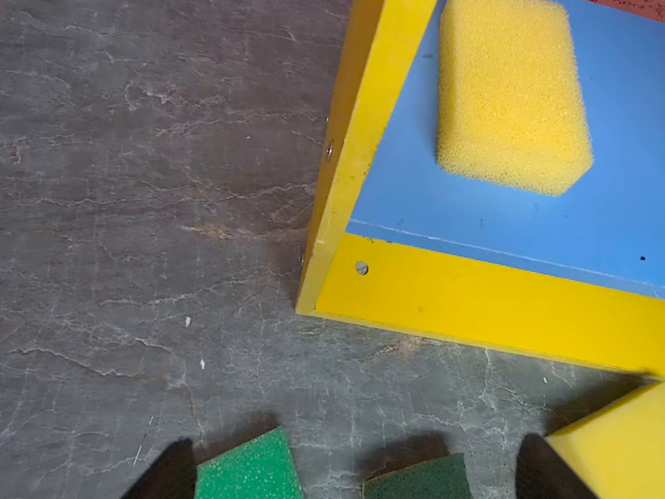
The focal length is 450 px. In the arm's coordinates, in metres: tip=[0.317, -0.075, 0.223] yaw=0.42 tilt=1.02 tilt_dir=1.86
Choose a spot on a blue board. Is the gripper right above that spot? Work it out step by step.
Blue board: pixel (647, 229)
Going straight down, the gripper lands at: (285, 478)
Gap right in the image ≈ 0.170 m
Gap up in the image ≈ 0.105 m
Image right, in the arm's axes = (cos(yaw), sin(yaw)) = (cos(0.42), sin(0.42)) = (0.913, 0.408)
Image up, in the arm's axes = (-sin(yaw), cos(yaw)) = (-0.408, 0.913)
Move = gap right × image right + gap up × image up = 0.170 × (0.913, 0.408) + 0.105 × (-0.408, 0.913) = (0.112, 0.165) m
New position = tip + move = (0.317, -0.075) + (0.112, 0.165) = (0.429, 0.090) m
Length of the move = √(0.112² + 0.165²) = 0.199 m
Lined up (within 0.02 m)? 0.199 ≥ 0.02, so no
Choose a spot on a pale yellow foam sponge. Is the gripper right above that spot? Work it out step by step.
Pale yellow foam sponge: pixel (514, 118)
Going straight down, the gripper lands at: (285, 478)
Gap right in the image ≈ 0.087 m
Gap up in the image ≈ 0.139 m
Image right, in the arm's axes = (cos(yaw), sin(yaw)) = (cos(0.42), sin(0.42)) = (0.913, 0.408)
Image up, in the arm's axes = (-sin(yaw), cos(yaw)) = (-0.408, 0.913)
Move = gap right × image right + gap up × image up = 0.087 × (0.913, 0.408) + 0.139 × (-0.408, 0.913) = (0.023, 0.162) m
New position = tip + move = (0.317, -0.075) + (0.023, 0.162) = (0.340, 0.087) m
Length of the move = √(0.023² + 0.162²) = 0.164 m
Lined up (within 0.02 m)? 0.164 ≥ 0.02, so no
